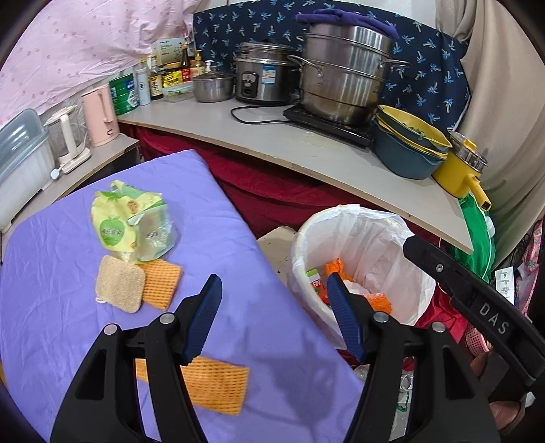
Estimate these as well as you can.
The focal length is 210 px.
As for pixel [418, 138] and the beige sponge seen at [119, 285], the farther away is pixel [418, 138].
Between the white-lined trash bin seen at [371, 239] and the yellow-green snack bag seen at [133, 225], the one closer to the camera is the yellow-green snack bag.
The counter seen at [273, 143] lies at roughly 19.8 inches from the camera.
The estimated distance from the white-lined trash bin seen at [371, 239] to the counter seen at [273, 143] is 12.8 inches.
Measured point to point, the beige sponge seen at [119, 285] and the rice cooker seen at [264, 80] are 29.6 inches apart.
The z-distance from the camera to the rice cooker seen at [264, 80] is 25.1 inches.
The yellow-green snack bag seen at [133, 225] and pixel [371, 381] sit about 11.9 inches from each other.
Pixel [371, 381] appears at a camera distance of 1.7 inches.
